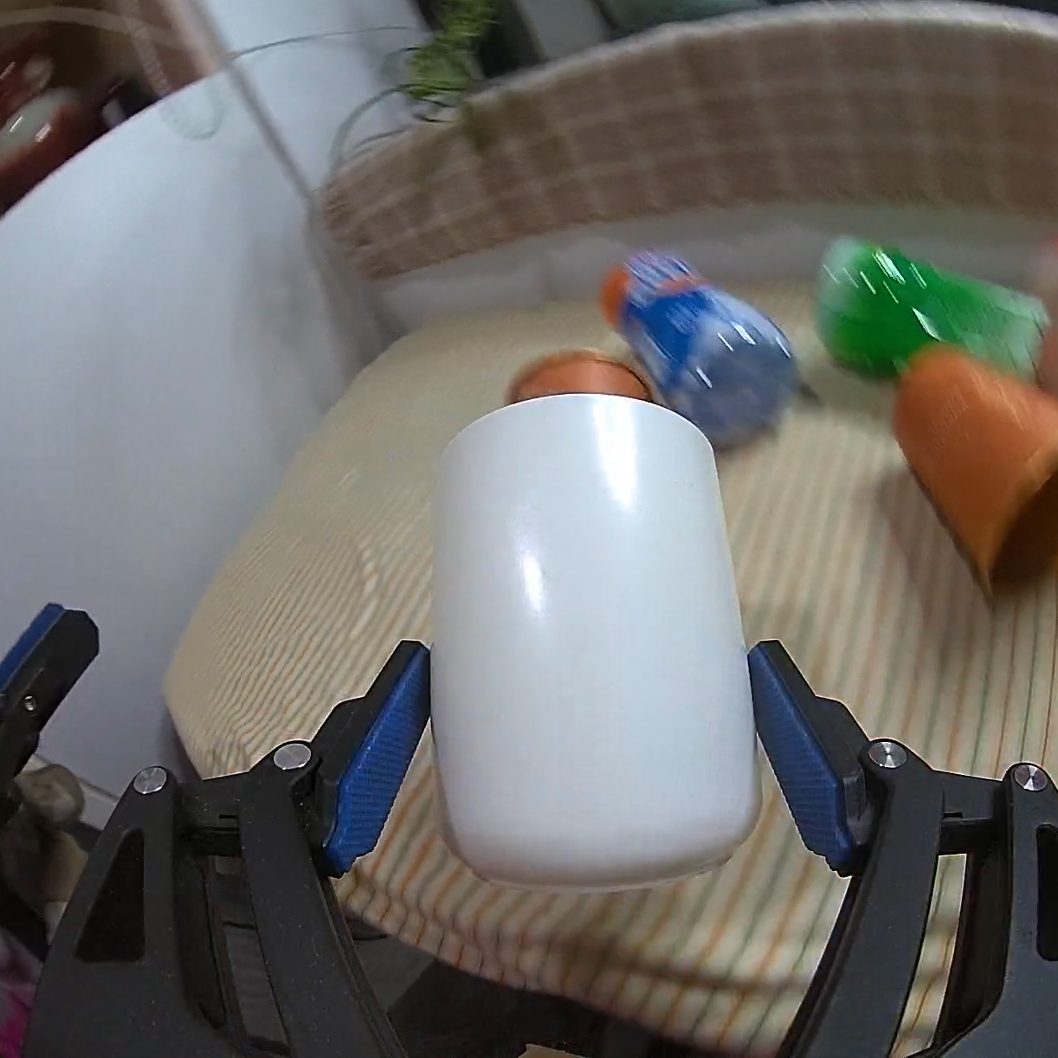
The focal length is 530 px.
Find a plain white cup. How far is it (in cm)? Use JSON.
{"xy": [593, 719], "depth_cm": 8.5}
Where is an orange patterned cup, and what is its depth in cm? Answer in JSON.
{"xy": [1016, 469], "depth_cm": 12.2}
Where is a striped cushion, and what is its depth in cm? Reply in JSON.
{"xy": [343, 559], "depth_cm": 31.0}
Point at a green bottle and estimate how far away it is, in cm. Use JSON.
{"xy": [882, 306], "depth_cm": 21.2}
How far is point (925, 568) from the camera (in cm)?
17.9
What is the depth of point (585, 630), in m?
0.09
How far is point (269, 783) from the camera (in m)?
0.06
